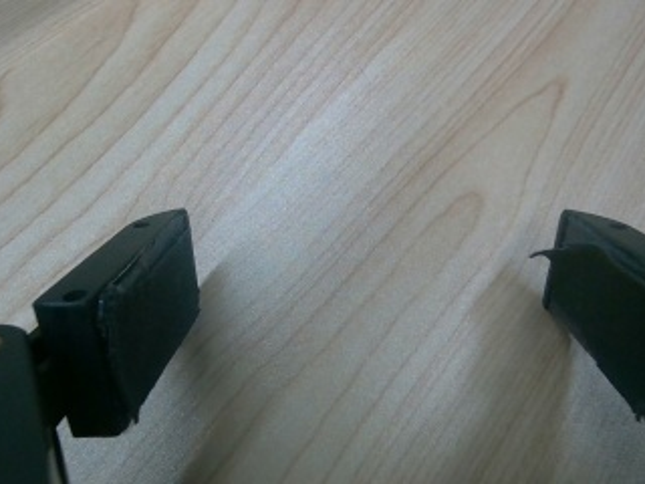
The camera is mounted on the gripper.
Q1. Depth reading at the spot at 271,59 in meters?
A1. 0.133 m

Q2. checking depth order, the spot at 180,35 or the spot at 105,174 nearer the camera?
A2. The spot at 105,174

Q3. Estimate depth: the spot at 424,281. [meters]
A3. 0.102 m

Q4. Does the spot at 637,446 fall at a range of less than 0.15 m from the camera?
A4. Yep

